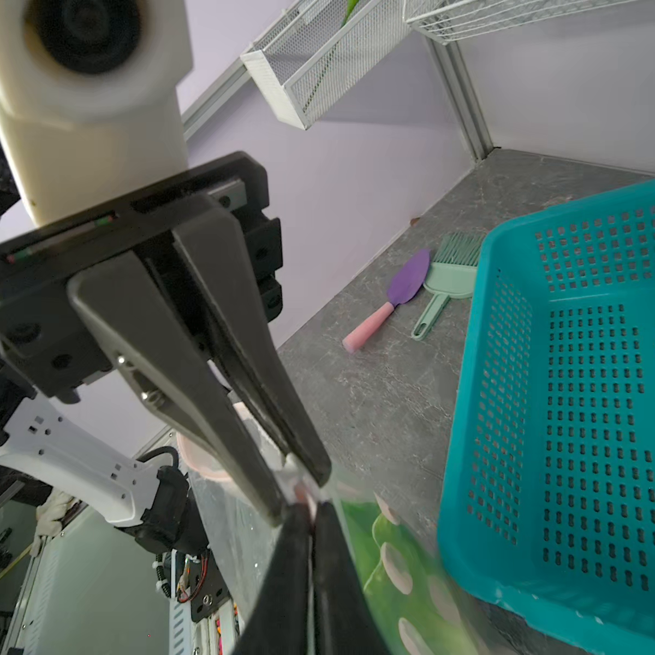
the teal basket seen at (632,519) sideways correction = right by 26.1 centimetres
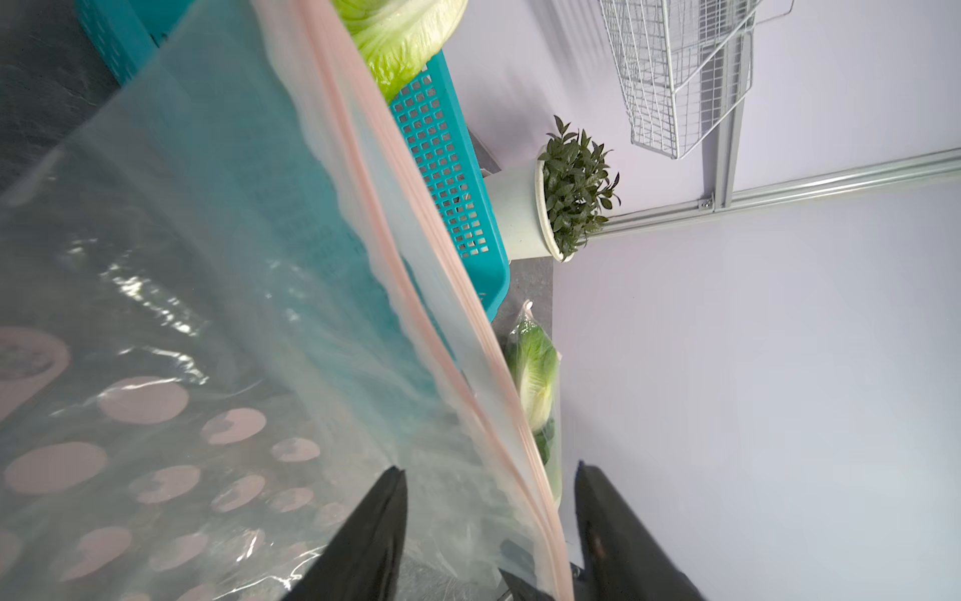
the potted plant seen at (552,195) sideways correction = right by 9.4 centimetres
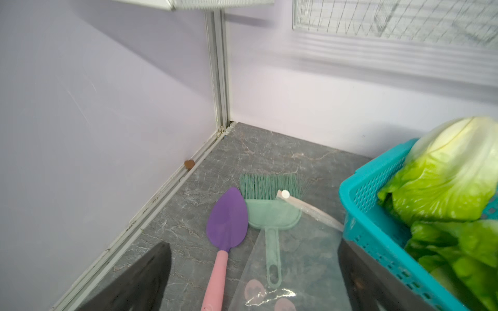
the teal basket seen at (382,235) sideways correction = right by 14.8 centimetres
